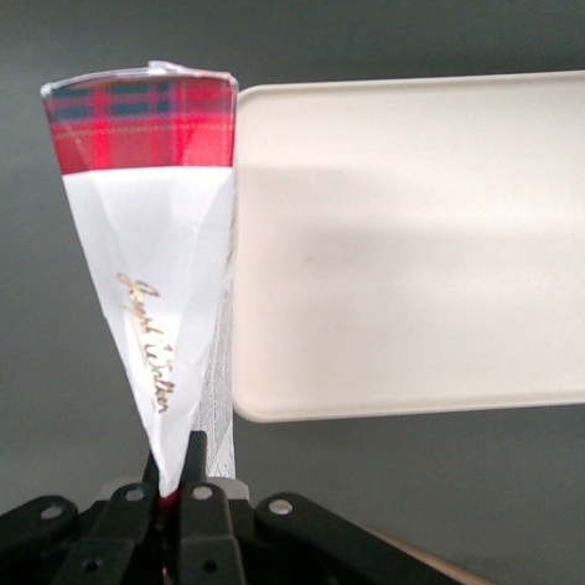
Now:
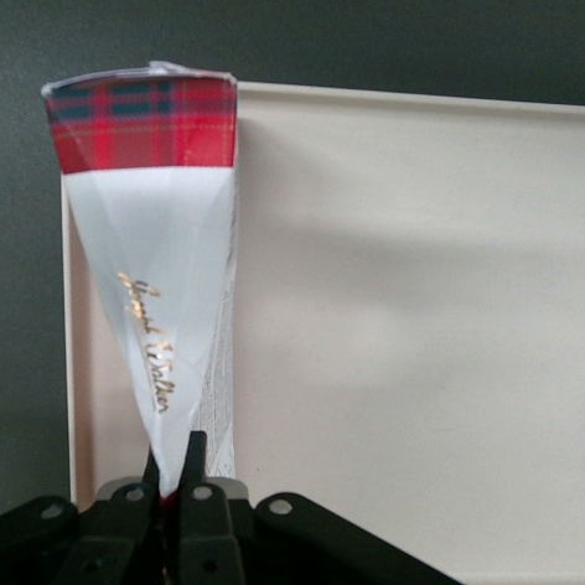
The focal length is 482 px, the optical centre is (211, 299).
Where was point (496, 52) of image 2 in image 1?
[468, 45]
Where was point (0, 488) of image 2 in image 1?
hidden
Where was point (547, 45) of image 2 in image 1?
[500, 37]
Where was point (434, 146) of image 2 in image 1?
[433, 108]
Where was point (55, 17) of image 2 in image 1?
[200, 57]
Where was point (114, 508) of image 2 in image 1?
on the gripper
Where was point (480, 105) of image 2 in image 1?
[460, 79]
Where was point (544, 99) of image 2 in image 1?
[502, 70]
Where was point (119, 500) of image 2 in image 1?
on the gripper
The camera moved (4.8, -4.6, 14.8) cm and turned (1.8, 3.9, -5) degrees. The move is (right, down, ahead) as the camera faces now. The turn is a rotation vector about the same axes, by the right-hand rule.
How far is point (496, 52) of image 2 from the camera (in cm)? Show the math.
Match in image 1: (468, 45)
Lens distortion: small
Without the rotation = (468, 45) rotated by (-1.8, -3.9, 5) degrees = (443, 93)
Parallax in x = 443 - 496 = -53 px
Pixels from centre = 443 - 211 = 232 px
Depth = (focal length × move right - pixels from centre × move ahead) / parallax = (482 × 4.8 - 232 × 14.8) / (-53) = (2313.6 - 3433.6) / (-53) = -1120 / (-53) = 21.1 cm
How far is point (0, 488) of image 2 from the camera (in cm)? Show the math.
Match in image 1: hidden, so can't triangulate
Depth by eye ≈ 24.9 cm
